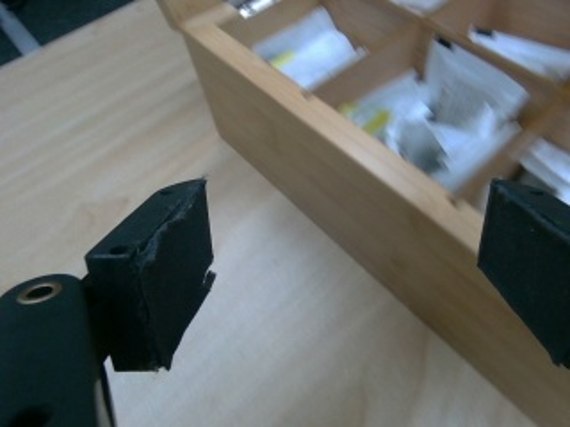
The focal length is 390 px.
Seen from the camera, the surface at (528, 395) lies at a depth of 13.5 cm.
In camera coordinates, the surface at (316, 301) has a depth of 18.3 cm.
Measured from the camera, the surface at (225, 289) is 19.2 cm away.
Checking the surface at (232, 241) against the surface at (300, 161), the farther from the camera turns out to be the surface at (232, 241).
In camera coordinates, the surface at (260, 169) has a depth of 22.3 cm.
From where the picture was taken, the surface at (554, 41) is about 18.6 cm away.
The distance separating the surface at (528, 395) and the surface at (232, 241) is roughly 14.7 cm.
